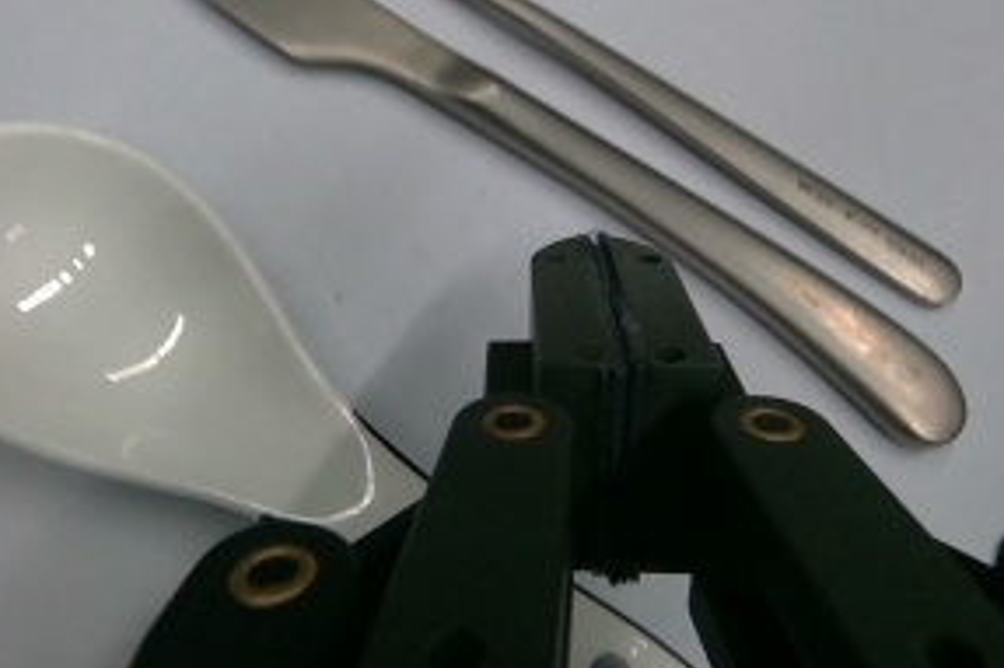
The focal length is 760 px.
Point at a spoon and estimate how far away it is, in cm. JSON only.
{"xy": [78, 313], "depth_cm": 10.6}
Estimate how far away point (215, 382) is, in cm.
12.0
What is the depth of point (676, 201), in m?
0.148
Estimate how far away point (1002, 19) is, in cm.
19.9
